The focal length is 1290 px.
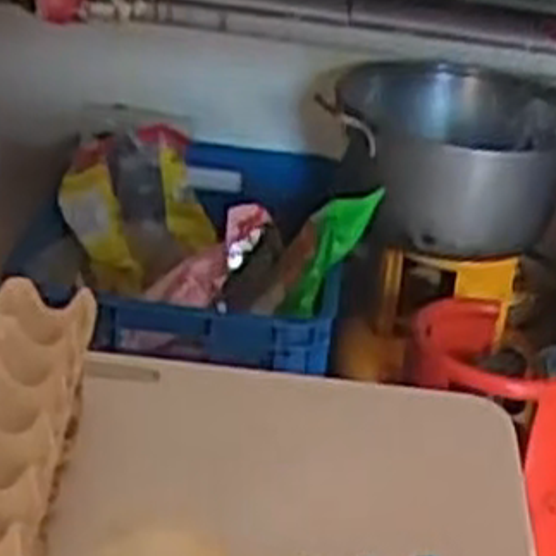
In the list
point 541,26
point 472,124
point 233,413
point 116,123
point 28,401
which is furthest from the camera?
point 472,124

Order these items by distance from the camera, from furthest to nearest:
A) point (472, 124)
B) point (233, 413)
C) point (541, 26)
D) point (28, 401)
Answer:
point (472, 124) → point (541, 26) → point (233, 413) → point (28, 401)

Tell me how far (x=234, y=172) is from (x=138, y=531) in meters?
1.233

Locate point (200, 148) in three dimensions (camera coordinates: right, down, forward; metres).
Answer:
(-0.104, -0.175, 1.815)

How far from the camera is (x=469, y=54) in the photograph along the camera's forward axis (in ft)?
4.479

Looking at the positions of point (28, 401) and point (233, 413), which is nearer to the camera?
point (28, 401)

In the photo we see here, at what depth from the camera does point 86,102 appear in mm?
1604

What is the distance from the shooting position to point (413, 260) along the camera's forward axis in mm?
1660

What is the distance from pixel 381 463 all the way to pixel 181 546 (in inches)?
11.62

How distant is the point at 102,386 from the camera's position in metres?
0.931

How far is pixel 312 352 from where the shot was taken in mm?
1449

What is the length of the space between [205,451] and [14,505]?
295mm

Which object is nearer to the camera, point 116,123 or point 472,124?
point 116,123

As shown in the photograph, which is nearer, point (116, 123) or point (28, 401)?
point (28, 401)

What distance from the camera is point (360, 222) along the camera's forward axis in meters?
1.450

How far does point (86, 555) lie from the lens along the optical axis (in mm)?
686

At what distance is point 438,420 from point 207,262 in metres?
0.553

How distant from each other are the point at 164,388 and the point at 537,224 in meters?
0.914

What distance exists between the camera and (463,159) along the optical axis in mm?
1551

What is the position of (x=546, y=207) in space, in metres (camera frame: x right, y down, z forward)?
(0.355, -0.094, 1.700)

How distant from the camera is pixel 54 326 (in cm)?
82.9

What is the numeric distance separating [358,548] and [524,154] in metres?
0.640

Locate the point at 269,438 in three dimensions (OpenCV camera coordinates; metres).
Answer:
(-0.007, 0.118, 0.955)
